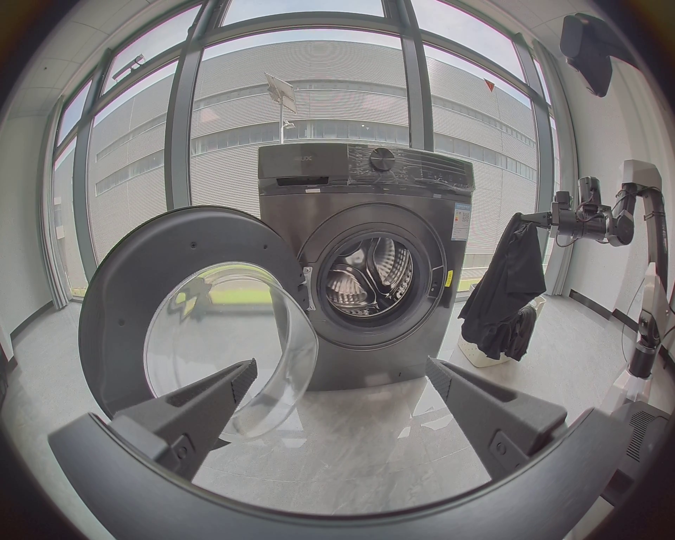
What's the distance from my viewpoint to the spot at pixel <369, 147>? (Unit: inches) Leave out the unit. 15.2
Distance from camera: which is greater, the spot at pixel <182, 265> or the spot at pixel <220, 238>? spot at pixel <220, 238>
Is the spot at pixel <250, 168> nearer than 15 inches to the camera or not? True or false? False.
